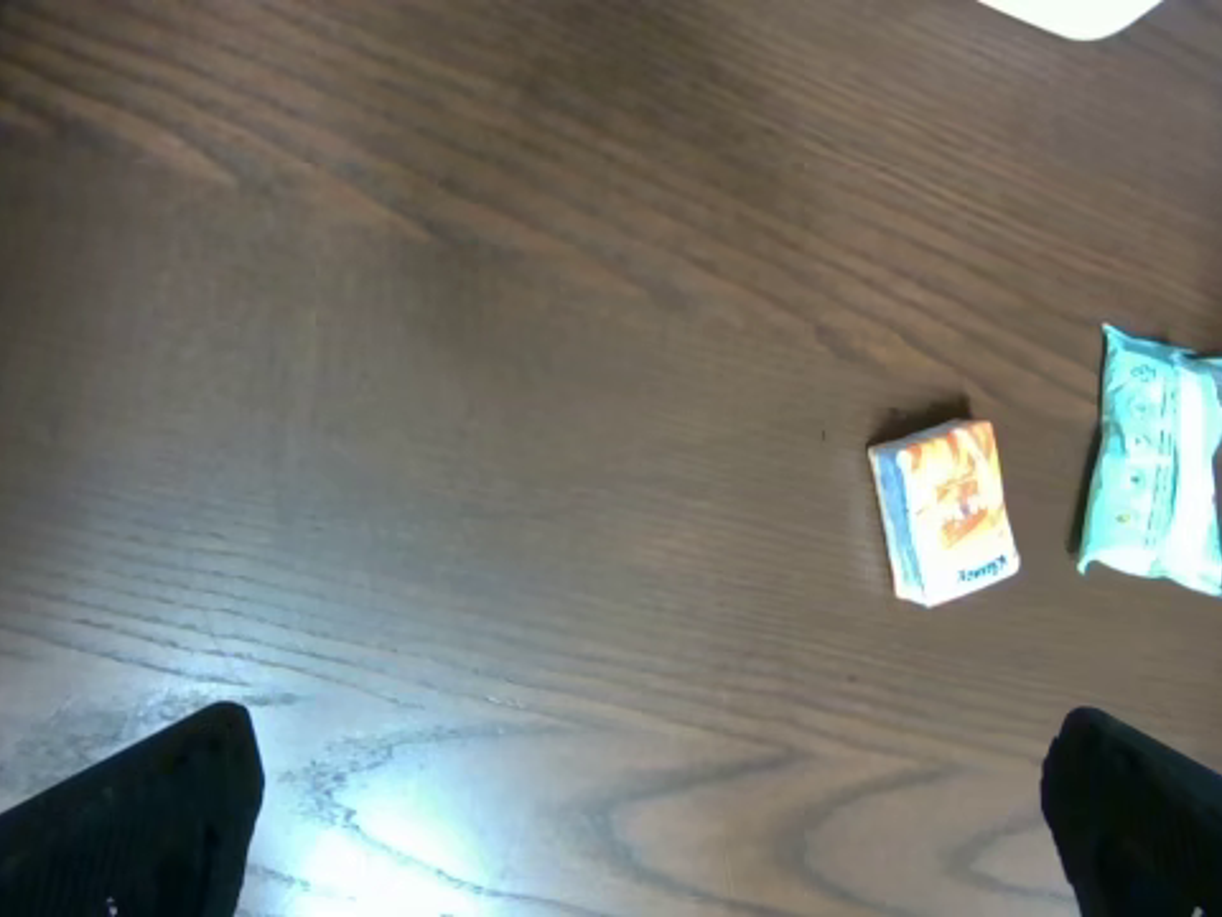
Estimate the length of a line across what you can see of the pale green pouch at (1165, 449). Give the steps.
Physical size: about 12.1 cm
Edges: (1149, 577), (1179, 350)
Size in the image = sqrt((1179 - 1149)^2 + (577 - 350)^2) = 229 px
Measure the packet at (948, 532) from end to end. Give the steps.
Physical size: about 7.4 cm
Edges: (928, 432), (961, 594)
Size in the image = sqrt((961 - 928)^2 + (594 - 432)^2) = 165 px
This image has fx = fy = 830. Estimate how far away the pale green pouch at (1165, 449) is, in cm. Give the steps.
Depth = focal length * physical size / size in the image = 830 * 12.1 / 229 = 43.9 cm
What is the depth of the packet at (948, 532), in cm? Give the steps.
Depth = focal length * physical size / size in the image = 830 * 7.4 / 165 = 37.2 cm
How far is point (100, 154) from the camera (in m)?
0.29
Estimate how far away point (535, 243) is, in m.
0.33
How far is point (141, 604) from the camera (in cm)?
29.6
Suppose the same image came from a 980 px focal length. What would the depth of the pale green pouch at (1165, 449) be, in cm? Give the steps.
Depth = focal length * physical size / size in the image = 980 * 12.1 / 229 = 51.8 cm
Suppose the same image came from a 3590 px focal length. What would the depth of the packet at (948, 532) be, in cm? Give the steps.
Depth = focal length * physical size / size in the image = 3590 * 7.4 / 165 = 161.0 cm
